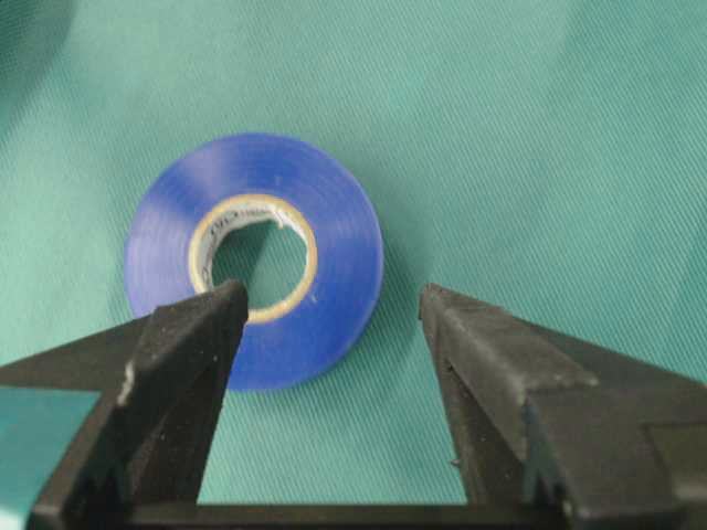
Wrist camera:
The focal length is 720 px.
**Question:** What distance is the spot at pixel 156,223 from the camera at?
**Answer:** 20.2 centimetres

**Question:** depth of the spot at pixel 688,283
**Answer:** 21.3 centimetres

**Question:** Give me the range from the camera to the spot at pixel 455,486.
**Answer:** 20.4 centimetres

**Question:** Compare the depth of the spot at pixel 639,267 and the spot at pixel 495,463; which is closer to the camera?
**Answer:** The spot at pixel 495,463

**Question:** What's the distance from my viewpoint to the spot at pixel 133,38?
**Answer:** 23.6 centimetres

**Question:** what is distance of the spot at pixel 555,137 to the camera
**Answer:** 22.4 centimetres

